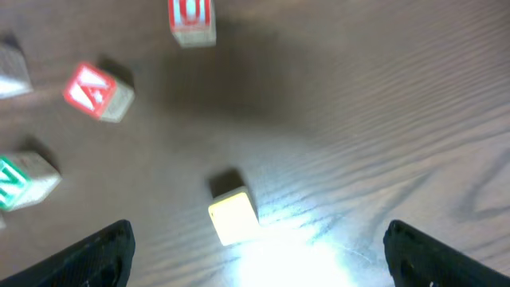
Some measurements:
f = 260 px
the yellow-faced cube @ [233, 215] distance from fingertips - 10 centimetres
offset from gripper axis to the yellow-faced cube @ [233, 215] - left: 2 centimetres, then down: 6 centimetres
